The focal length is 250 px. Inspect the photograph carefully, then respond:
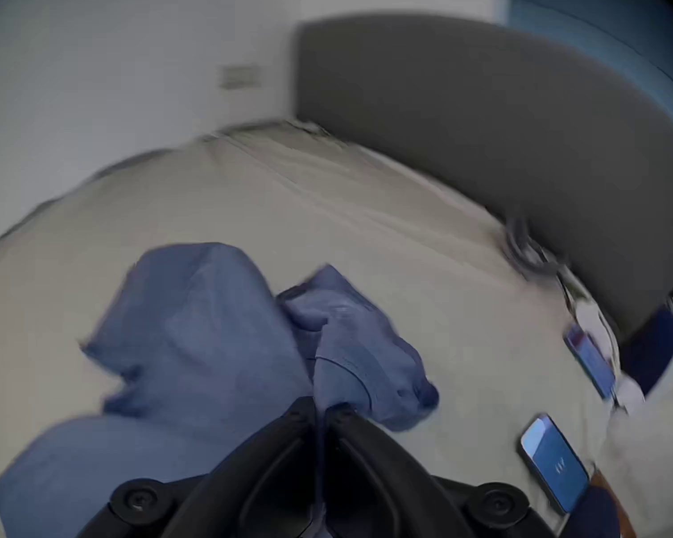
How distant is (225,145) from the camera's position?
2.422 ft

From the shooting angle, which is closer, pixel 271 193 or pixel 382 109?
pixel 271 193

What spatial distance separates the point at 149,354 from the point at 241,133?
888mm

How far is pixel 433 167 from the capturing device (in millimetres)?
614

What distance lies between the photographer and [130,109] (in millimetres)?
621

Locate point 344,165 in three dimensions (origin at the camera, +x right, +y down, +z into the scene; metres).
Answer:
(0.022, -0.272, 0.635)

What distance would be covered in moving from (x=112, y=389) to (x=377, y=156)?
2.605 ft

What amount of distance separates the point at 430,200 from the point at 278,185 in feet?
1.100

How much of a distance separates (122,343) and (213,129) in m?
1.029

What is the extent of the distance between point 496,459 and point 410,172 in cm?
64.6

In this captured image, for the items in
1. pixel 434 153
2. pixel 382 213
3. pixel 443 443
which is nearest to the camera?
pixel 443 443

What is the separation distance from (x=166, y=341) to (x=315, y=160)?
56.9 centimetres

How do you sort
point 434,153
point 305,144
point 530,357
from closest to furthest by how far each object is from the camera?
1. point 530,357
2. point 434,153
3. point 305,144

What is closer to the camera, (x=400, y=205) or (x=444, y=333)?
(x=444, y=333)

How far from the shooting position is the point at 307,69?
796mm

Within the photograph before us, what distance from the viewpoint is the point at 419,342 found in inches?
11.06

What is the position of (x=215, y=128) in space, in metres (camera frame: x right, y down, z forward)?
(-0.514, -0.626, 0.921)

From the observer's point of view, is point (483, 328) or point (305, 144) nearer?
point (483, 328)

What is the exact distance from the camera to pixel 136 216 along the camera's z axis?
1.385 ft

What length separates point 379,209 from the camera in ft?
1.587

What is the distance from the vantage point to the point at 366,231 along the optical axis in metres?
0.426

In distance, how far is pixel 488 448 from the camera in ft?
0.631

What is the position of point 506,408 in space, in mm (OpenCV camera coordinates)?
(203, 157, 223)
